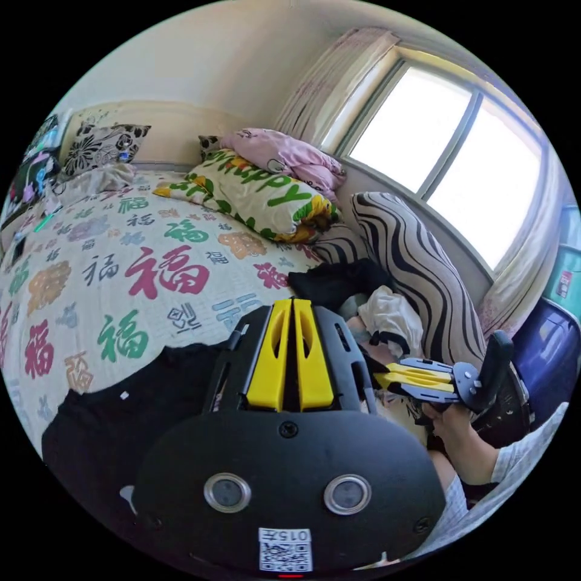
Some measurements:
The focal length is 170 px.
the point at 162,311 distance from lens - 28 cm.
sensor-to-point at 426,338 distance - 40 cm.
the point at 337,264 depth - 64 cm.
